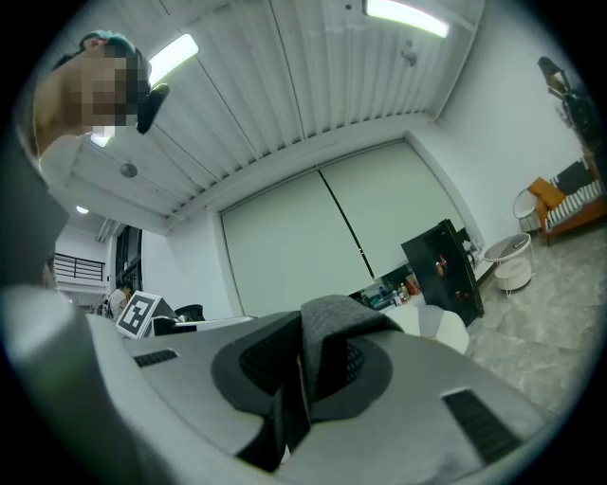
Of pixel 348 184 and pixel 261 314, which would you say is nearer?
pixel 261 314

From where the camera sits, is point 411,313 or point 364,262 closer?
point 411,313

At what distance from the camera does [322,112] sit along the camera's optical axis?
1.516 metres

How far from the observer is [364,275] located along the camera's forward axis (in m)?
1.591

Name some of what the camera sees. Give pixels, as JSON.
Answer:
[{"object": "black cabinet", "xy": [446, 269]}]

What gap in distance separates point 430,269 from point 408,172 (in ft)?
5.153

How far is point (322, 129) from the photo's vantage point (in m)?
1.782

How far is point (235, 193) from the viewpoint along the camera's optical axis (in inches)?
78.99

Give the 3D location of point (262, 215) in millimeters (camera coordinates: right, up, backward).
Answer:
(-595, 348, -2006)

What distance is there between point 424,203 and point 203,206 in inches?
132.14

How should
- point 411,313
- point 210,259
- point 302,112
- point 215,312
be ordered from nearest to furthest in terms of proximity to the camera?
point 411,313, point 302,112, point 215,312, point 210,259

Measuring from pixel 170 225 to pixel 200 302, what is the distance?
1.541 metres

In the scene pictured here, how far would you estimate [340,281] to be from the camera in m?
1.620

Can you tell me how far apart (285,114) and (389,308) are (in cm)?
265.6

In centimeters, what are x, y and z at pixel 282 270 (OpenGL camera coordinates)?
(-27.0, -39.2, -177.4)

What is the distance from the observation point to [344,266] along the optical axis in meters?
1.654

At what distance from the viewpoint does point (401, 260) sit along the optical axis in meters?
1.544

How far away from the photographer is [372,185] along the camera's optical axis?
182.9cm
